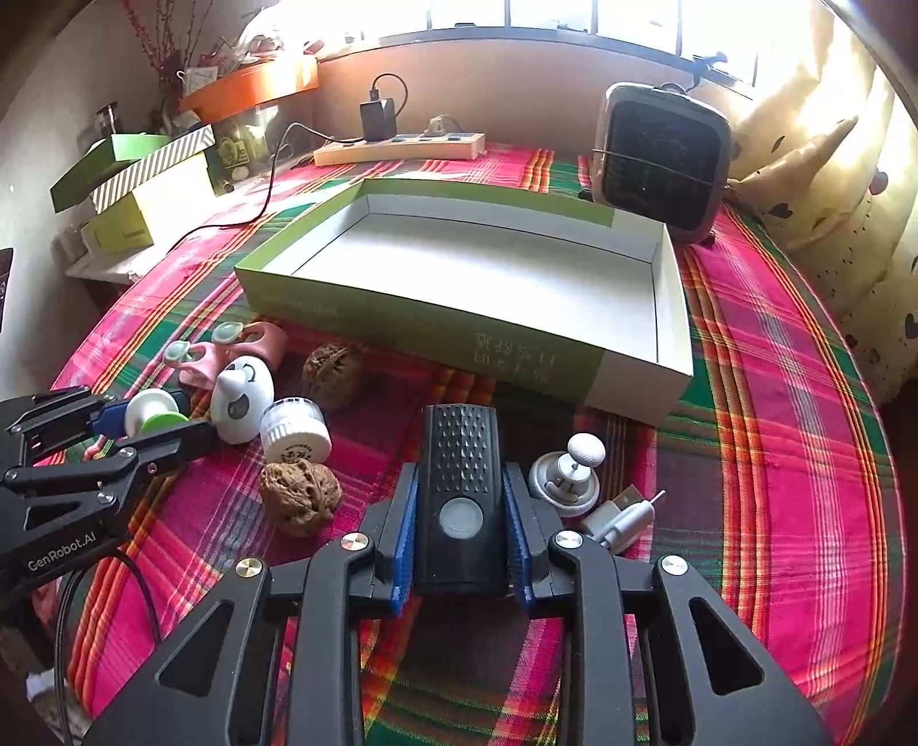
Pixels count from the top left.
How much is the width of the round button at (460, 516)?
1.3 cm
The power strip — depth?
38.5 cm
